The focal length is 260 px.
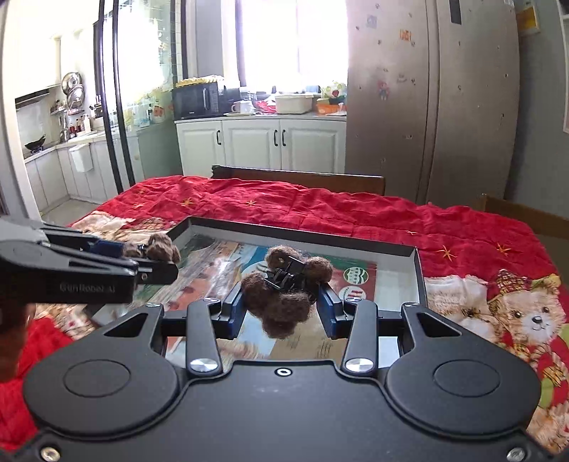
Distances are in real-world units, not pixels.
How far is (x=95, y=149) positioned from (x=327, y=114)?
228.1 centimetres

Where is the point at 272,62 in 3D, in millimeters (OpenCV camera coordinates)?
(-80, -1330, 1900)

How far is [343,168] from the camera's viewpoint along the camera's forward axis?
1.663 m

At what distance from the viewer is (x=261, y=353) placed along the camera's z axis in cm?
21.6

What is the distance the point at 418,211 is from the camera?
0.445m

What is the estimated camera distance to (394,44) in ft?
3.043

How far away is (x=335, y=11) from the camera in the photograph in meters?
1.517

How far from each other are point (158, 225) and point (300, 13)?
207.7 centimetres

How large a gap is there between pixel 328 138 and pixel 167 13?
184.9 cm

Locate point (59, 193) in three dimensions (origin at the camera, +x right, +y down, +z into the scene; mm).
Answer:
(-3017, -410, 2623)

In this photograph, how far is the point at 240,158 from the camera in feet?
6.184

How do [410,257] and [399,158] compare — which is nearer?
[410,257]

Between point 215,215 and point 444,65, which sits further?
point 444,65

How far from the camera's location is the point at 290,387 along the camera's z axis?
5.0 centimetres

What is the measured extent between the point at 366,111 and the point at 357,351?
127.0 centimetres

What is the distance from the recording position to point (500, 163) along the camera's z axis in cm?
97.7

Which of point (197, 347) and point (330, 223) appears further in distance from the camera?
point (330, 223)
